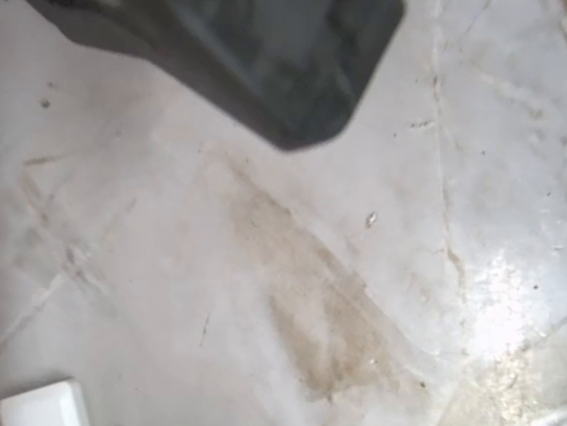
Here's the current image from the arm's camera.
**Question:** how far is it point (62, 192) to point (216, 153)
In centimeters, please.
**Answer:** 3.6

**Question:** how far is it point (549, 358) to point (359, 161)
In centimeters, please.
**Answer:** 5.9

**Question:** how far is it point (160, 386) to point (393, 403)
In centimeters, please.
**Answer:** 5.2

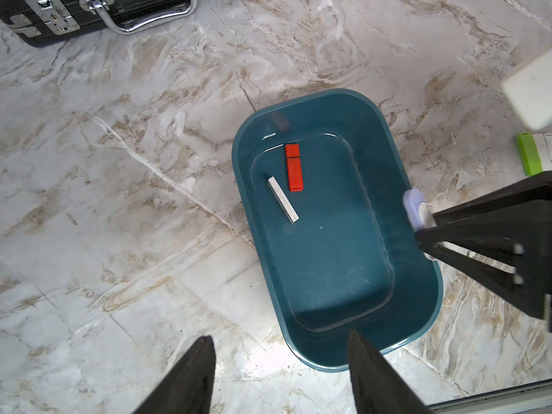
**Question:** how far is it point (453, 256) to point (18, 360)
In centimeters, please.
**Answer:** 41.9

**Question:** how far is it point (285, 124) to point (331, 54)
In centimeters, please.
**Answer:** 13.8

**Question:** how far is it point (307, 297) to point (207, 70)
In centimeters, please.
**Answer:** 29.1

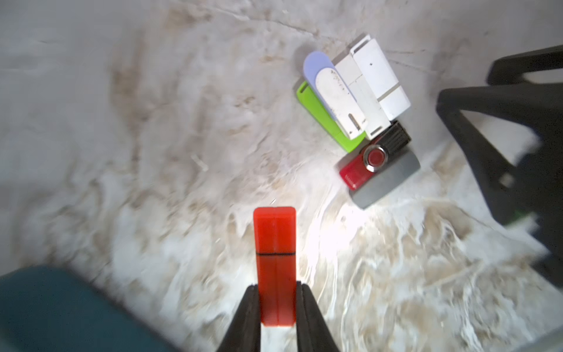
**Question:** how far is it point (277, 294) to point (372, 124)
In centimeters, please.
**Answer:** 11.8

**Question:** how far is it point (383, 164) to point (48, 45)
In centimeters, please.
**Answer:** 24.5

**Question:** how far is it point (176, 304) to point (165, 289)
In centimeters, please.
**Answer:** 1.6

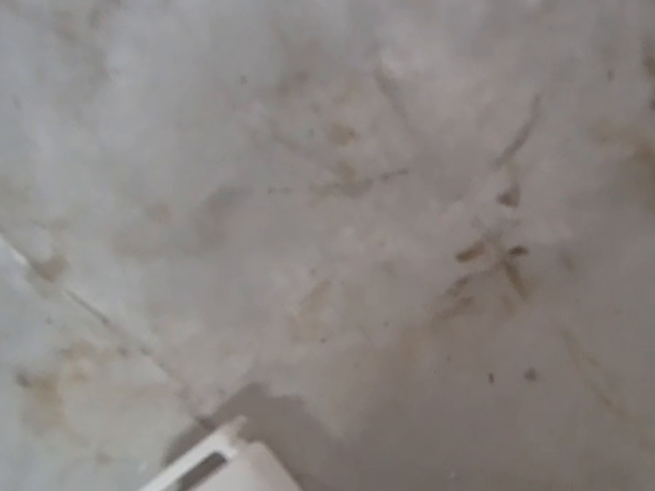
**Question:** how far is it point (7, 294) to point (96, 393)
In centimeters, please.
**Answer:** 1.6

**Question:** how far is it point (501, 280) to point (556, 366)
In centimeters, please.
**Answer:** 1.3

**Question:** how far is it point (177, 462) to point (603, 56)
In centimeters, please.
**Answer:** 7.4

